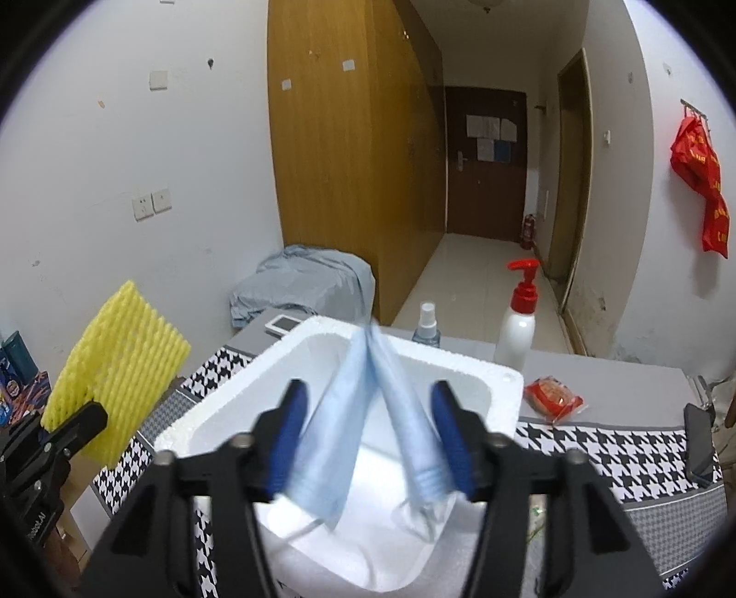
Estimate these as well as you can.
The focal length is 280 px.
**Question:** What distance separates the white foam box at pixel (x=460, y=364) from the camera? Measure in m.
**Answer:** 0.183

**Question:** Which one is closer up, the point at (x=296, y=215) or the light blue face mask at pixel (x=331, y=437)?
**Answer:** light blue face mask at pixel (x=331, y=437)

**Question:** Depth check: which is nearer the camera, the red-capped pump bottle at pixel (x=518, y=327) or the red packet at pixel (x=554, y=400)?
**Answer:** red-capped pump bottle

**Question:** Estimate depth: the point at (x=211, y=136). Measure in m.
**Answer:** 0.929

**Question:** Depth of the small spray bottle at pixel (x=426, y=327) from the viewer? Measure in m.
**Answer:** 0.326

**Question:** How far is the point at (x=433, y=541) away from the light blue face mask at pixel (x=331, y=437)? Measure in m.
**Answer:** 0.068

